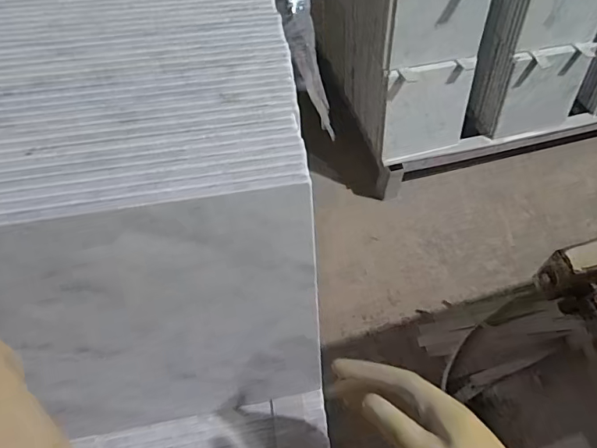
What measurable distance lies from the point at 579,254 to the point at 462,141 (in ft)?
3.18

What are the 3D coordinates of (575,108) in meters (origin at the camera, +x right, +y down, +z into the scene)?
(1.052, -0.436, 1.695)

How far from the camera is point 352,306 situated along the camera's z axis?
4.619 ft

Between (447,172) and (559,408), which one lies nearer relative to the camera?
(559,408)

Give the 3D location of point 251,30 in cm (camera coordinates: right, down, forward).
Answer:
(-4.5, -19.0, 45.5)

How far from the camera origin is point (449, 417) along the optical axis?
341 millimetres

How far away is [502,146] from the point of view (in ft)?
5.34

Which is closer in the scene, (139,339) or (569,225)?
(139,339)

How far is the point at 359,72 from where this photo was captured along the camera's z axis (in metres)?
1.53

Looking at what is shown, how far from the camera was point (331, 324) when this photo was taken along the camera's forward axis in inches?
54.43

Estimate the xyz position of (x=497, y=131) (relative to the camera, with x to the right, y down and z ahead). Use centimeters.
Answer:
(70.1, -32.5, 158.6)

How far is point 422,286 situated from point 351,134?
678mm

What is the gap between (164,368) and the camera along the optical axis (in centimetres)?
45.3

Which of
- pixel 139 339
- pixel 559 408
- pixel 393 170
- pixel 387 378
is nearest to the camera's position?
pixel 387 378

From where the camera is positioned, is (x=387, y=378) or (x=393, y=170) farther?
(x=393, y=170)

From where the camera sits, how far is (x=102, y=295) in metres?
0.38

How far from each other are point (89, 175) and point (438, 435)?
0.32 metres

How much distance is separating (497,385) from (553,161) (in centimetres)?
89.6

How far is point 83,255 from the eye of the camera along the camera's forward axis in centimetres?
35.1

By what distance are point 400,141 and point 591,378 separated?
0.89 meters

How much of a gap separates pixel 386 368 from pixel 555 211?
4.883 ft

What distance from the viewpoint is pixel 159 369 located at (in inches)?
17.86

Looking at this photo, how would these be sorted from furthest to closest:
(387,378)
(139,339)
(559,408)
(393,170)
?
(393,170)
(559,408)
(139,339)
(387,378)
